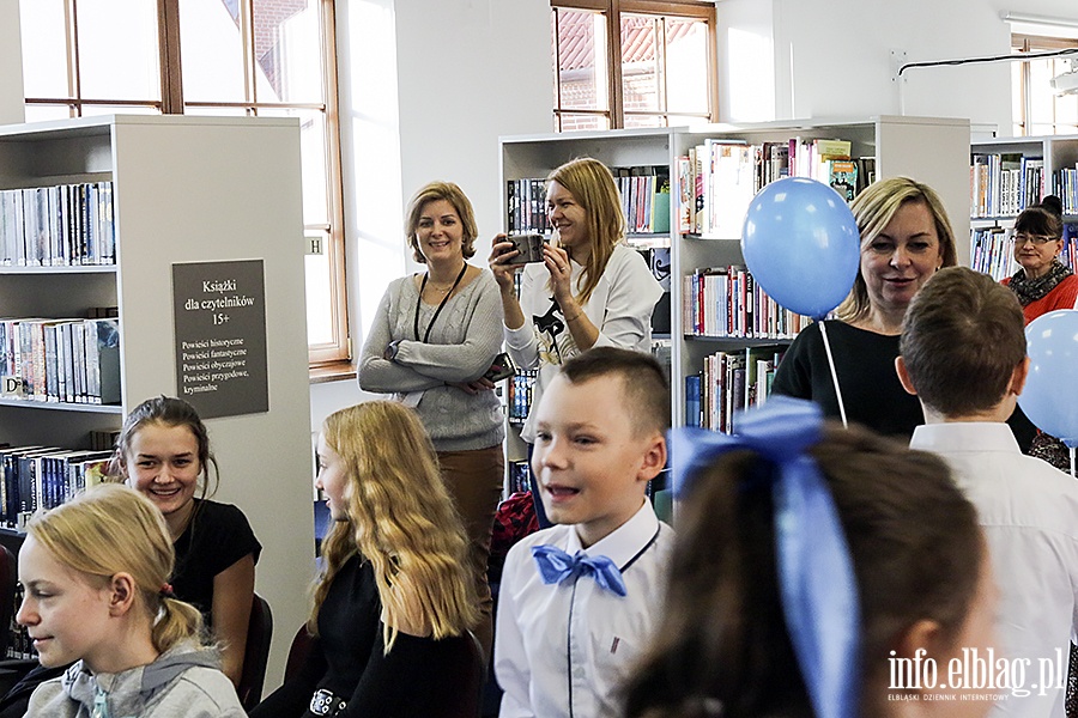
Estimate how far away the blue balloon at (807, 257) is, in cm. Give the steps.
Endpoints: (803, 177), (803, 316)
True size ≈ 28.0 cm
Size in pixels = 316 - 177 = 139 px
Focal length ≈ 1340 px
Depth = focal length · true size / size in pixels = 1340 · 28.0 / 139 = 269.9 cm
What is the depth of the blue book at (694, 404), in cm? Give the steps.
Endpoints: (694, 374), (693, 427)
True size ≈ 20.7 cm
Size in pixels = √((694 - 693)² + (427 - 374)²) = 53 px
Depth = focal length · true size / size in pixels = 1340 · 20.7 / 53 = 523.4 cm
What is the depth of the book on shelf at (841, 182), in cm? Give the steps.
Endpoints: (848, 159), (848, 201)
True size ≈ 15.3 cm
Size in pixels = 201 - 159 = 42 px
Depth = focal length · true size / size in pixels = 1340 · 15.3 / 42 = 488.1 cm
